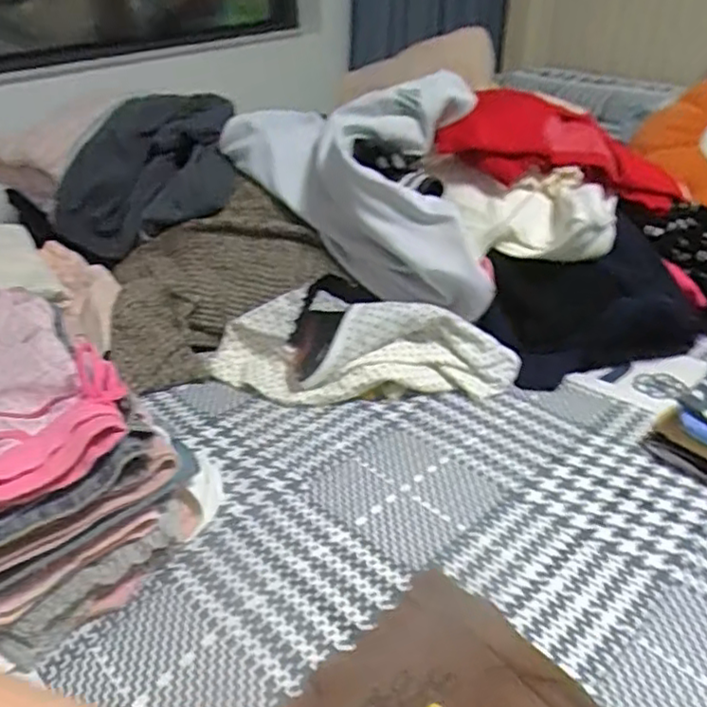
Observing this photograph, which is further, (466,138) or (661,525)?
(466,138)

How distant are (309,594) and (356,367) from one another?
307 millimetres

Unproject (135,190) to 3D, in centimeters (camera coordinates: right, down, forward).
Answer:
(-34.5, -25.8, 105.4)

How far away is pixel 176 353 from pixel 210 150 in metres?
0.335

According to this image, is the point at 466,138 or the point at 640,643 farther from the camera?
the point at 466,138

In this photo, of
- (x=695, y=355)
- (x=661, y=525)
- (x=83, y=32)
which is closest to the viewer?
(x=661, y=525)

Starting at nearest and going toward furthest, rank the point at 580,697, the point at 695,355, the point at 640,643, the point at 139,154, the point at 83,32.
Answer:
the point at 580,697 < the point at 640,643 < the point at 695,355 < the point at 139,154 < the point at 83,32

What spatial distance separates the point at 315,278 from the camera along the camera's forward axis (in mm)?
850

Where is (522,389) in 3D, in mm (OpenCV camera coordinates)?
(205, 43, 804)

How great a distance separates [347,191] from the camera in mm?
787

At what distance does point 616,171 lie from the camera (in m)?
0.893

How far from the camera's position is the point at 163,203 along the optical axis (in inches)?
40.34

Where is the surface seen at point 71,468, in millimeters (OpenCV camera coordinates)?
(-212, 87, 499)

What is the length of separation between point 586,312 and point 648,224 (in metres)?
0.145

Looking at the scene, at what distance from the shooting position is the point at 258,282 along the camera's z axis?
34.64 inches

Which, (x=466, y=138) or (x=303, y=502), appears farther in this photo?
(x=466, y=138)

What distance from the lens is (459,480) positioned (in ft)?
2.230

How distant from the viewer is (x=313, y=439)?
2.422 feet

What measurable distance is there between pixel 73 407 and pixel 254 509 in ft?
0.664

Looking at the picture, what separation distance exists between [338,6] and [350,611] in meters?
1.692

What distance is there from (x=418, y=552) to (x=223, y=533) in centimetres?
18.3

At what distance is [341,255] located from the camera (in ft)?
2.758

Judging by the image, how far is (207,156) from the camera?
3.231ft
